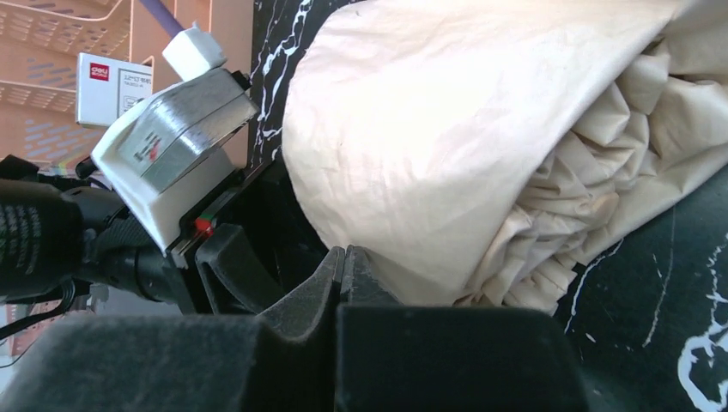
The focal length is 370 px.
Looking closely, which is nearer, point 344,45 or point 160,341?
point 160,341

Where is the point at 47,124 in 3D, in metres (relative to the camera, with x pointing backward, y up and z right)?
(-0.474, 0.109, -0.409)

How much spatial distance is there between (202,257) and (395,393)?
0.145m

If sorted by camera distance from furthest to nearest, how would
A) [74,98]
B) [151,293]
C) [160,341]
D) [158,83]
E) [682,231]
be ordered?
1. [74,98]
2. [158,83]
3. [151,293]
4. [682,231]
5. [160,341]

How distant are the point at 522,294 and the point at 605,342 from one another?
0.043m

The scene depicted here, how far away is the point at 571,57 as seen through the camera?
0.107 metres

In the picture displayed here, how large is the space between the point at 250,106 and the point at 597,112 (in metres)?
0.129

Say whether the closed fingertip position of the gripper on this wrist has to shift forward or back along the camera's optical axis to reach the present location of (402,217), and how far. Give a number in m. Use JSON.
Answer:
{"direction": "back", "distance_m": 0.024}

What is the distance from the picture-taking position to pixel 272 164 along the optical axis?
0.684 ft

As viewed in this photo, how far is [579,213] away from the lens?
0.129 m

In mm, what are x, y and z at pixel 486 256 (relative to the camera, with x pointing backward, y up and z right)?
(-121, -15, 40)

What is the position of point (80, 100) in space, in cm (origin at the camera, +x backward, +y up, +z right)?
(-29.0, 8.6, -22.4)

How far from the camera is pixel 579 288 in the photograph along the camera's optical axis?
16.7 cm

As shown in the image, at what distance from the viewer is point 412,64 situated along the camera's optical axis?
0.138 meters

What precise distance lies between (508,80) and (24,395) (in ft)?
0.405

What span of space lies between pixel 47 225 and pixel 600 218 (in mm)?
236

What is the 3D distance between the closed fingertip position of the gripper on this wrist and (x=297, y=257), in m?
0.064

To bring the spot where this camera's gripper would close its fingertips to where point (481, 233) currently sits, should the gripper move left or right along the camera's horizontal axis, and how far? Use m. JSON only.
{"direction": "right", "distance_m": 0.044}

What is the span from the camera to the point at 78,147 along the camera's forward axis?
1.628 feet

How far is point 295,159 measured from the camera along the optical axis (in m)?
0.154

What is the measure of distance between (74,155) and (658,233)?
618 millimetres

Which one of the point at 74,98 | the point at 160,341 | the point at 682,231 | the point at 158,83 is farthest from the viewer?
the point at 74,98

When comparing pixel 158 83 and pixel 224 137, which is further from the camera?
pixel 158 83

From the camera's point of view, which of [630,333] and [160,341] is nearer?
[160,341]

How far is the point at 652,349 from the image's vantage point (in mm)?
149

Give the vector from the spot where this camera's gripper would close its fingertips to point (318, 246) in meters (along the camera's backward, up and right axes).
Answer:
(-0.052, -0.002, -0.017)

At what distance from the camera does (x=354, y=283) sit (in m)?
0.099
